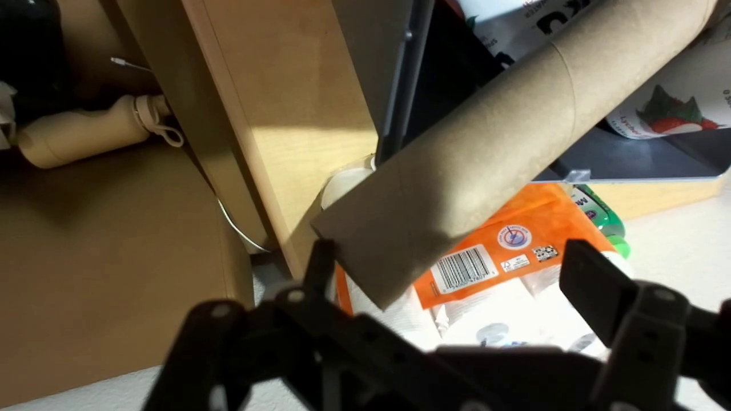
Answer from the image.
Quick one: how much further out is the point at x=671, y=286 than the point at x=36, y=338? A rough figure will do.
139mm.
Relative to the camera, is the point at x=84, y=82 nearer than the point at x=348, y=205? True or false?
False.
If I'm looking through this camera, how far away is the point at x=653, y=321? A rough figure will do.
96mm.
